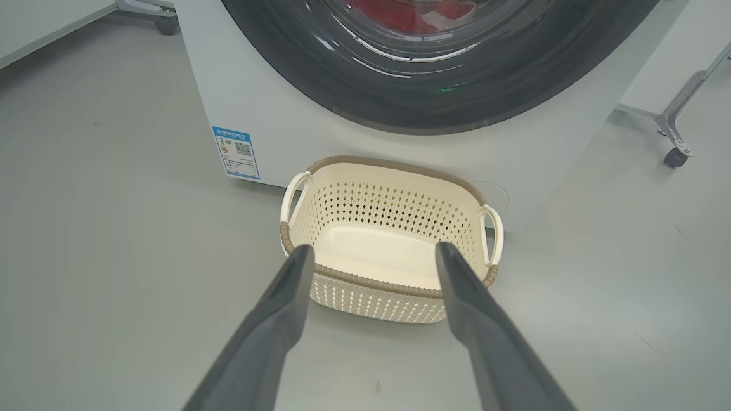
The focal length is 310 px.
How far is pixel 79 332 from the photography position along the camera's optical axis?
39.9 cm

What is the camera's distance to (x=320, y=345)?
43.0 centimetres

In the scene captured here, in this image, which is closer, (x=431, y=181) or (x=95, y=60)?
(x=431, y=181)

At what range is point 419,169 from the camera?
0.496 meters

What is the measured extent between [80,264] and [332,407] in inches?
17.19

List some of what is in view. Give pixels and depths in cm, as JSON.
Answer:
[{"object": "basket", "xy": [377, 283], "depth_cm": 34.2}, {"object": "washing machine door", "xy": [319, 70], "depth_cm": 38.5}, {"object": "red clothes", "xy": [401, 13], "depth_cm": 38.9}]

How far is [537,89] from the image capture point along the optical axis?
34.3cm

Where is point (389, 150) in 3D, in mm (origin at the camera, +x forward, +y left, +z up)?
(484, -38, 85)

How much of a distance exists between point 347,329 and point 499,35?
1.417 feet

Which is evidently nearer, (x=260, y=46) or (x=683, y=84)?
(x=260, y=46)

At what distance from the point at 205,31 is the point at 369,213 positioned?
0.355m

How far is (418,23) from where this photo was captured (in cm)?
38.8

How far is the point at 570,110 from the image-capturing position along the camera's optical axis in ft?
1.298

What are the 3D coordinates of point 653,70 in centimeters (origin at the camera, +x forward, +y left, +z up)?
(84.8, -82.1, 38.8)

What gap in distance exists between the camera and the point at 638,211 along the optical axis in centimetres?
72.6

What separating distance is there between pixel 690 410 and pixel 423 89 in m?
0.626

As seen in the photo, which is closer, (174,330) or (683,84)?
(174,330)

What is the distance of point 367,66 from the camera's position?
1.245ft
